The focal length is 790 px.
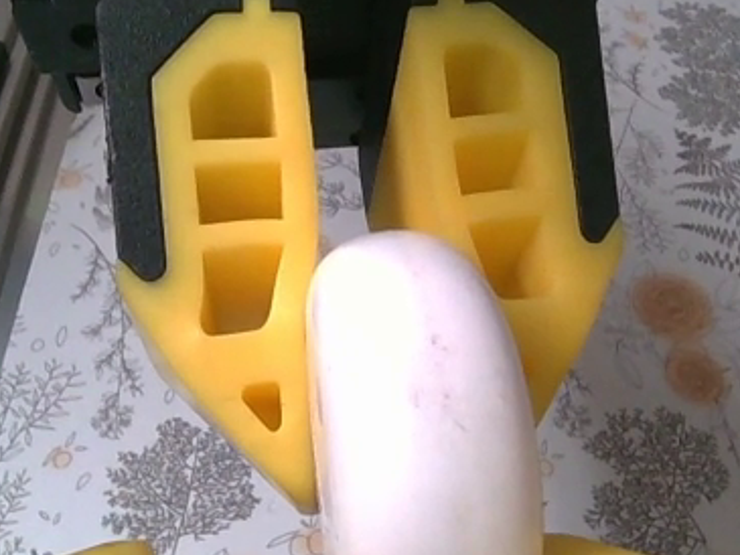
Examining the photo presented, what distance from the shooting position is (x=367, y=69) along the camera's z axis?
0.14m

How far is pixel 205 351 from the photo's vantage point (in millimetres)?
96

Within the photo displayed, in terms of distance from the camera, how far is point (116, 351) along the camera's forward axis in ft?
1.19

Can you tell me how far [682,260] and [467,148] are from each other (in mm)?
347

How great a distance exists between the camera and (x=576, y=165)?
10.5 cm

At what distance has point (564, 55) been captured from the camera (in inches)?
4.21

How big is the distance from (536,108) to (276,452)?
56 mm

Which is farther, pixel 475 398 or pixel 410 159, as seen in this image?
pixel 410 159

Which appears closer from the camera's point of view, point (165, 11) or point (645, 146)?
point (165, 11)

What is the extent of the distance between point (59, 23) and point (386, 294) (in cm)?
8.1

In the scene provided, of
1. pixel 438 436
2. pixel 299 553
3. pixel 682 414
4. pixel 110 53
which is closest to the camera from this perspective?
pixel 438 436

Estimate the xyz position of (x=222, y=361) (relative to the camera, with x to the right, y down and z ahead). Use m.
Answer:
(-0.018, 0.010, 0.096)

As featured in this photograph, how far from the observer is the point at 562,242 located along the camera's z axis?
0.10 metres

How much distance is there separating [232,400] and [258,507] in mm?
240

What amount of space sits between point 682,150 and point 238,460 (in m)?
0.32

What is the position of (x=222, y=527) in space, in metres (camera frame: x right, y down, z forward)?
(-0.059, 0.100, 0.314)

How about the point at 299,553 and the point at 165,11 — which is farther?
the point at 299,553

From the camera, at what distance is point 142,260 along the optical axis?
9.6 centimetres

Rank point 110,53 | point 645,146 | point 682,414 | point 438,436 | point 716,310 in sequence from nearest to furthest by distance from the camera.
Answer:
point 438,436
point 110,53
point 682,414
point 716,310
point 645,146

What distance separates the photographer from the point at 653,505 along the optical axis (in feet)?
1.09

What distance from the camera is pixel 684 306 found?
1.307 ft

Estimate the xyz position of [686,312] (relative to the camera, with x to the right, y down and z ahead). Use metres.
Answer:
(0.155, 0.017, 0.396)
